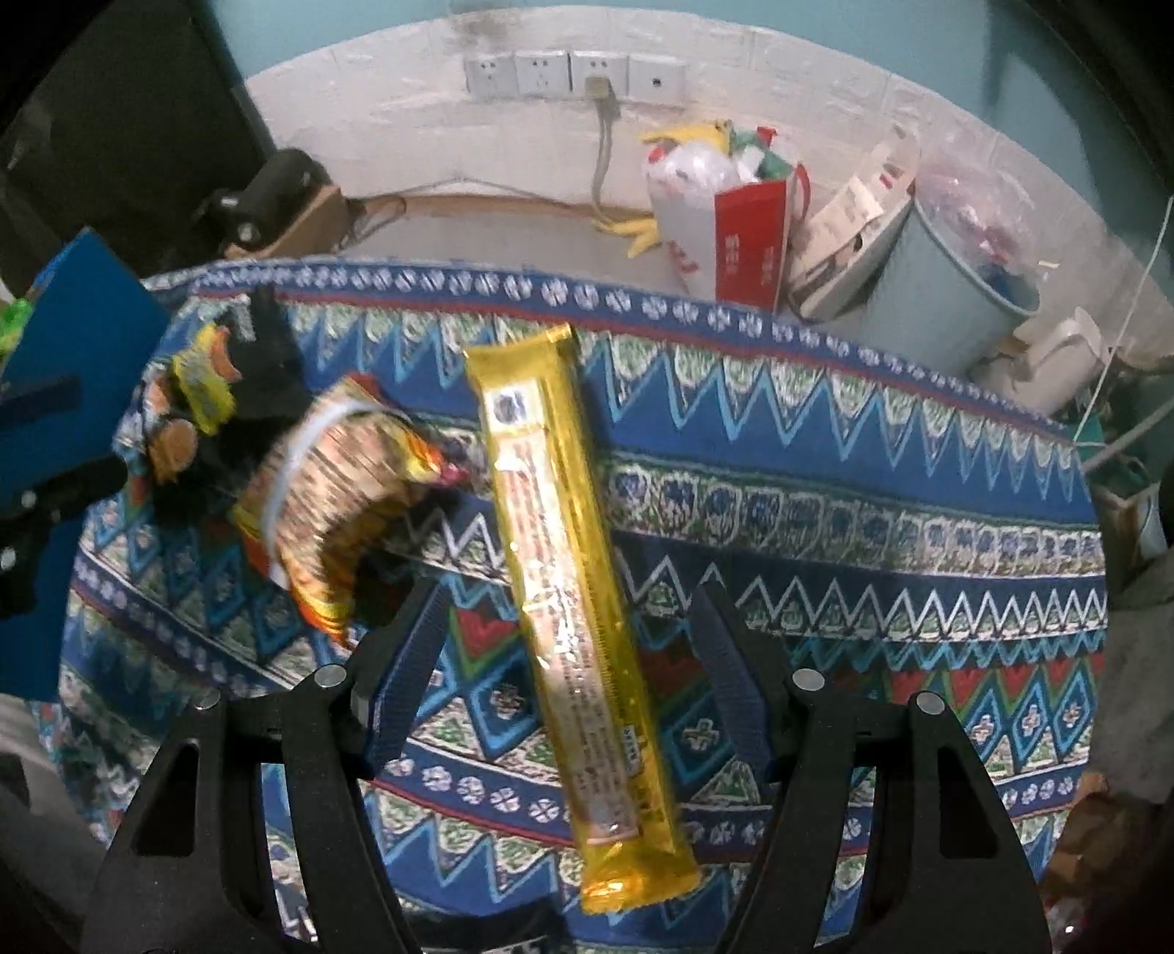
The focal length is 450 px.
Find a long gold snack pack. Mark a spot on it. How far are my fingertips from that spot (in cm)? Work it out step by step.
Where the fingertips would meet: at (572, 599), depth ≈ 12.9 cm
Long gold snack pack: at (593, 697), depth ≈ 11.9 cm
Forward = object depth − fingertip depth = 11.9 − 12.9 = -1.0 cm
Right of the fingertips ≈ 0.6 cm
Down from the fingertips ≈ 2.8 cm
Total distance = √(forward² + right² + down²) = √((-1.0)² + 0.6² + 2.8²) = 3.0 cm
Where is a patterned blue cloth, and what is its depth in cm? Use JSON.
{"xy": [899, 525], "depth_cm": 15.1}
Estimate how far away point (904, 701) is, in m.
0.131
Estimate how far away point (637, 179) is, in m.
0.628
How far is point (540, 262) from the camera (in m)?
0.702
